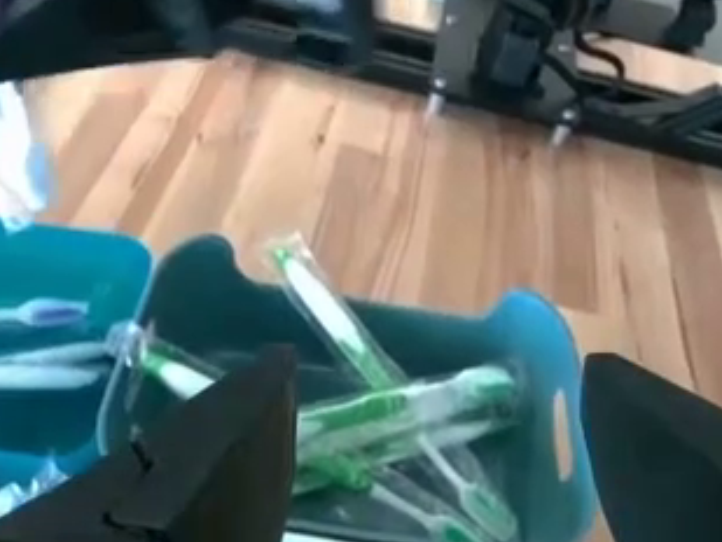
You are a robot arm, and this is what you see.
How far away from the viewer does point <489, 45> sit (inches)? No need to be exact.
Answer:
24 inches
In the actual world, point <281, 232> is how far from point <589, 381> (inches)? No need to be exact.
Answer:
16 inches
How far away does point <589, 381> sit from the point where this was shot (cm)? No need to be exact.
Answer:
10 centimeters
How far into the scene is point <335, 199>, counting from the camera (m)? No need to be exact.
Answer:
0.52 meters
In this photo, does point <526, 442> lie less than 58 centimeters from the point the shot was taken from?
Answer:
yes
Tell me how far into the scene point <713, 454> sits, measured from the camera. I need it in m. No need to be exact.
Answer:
0.07 meters
